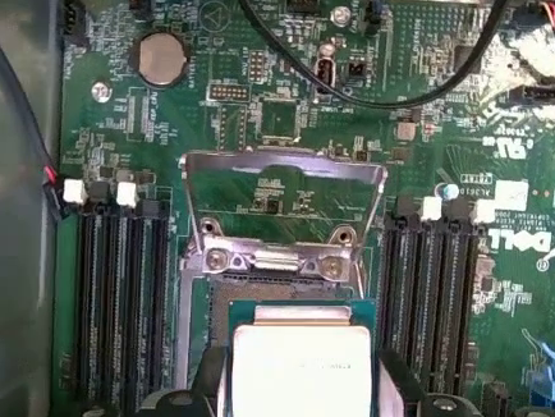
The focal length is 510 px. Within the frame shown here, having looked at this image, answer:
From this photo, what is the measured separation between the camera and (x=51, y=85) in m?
0.200

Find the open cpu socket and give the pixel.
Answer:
(283, 291)

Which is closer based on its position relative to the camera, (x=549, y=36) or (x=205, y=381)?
(x=205, y=381)

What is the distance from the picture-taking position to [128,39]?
0.204m

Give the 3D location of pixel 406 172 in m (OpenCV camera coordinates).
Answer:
(0.052, -0.015, 0.207)

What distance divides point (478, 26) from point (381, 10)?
46mm

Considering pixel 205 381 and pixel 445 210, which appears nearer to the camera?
pixel 205 381

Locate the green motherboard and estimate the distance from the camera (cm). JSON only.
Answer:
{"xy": [468, 124], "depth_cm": 20.6}

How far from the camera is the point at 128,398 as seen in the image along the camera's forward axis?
209 millimetres

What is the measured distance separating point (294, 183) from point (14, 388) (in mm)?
135

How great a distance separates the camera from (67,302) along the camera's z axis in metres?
0.208

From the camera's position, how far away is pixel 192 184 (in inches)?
8.00

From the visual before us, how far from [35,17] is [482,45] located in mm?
167

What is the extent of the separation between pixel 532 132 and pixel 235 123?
0.120 m

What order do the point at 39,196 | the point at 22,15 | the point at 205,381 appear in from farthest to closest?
the point at 39,196 > the point at 22,15 > the point at 205,381

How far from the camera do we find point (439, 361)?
0.208 meters

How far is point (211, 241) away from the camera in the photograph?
0.201 m

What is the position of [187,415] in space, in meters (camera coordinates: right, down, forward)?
(-0.018, 0.042, 0.100)

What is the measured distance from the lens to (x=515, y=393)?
0.212m
